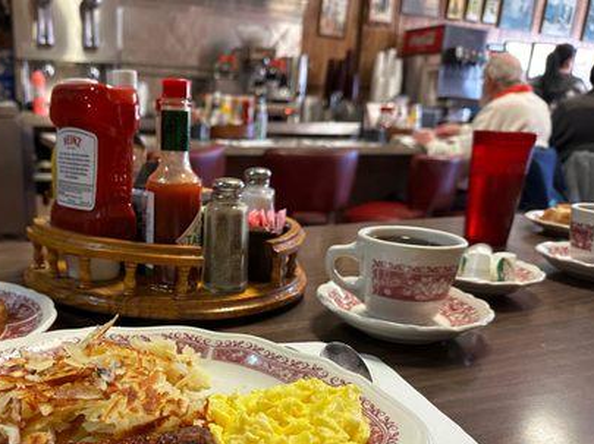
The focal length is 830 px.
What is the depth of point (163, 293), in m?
0.643
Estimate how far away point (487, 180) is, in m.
0.877
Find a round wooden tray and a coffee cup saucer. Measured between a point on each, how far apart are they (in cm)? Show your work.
Round wooden tray: at (141, 277), depth ~ 68.2 cm
Coffee cup saucer: at (386, 330), depth ~ 59.5 cm
Gap across the image ~ 18.7 cm
Depth gap = 68.2 - 59.5 = 8.7 cm
Total distance = sqrt(gap across the image**2 + depth gap**2) = sqrt(18.7**2 + 8.7**2) = 20.6 cm
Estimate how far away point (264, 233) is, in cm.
68.6
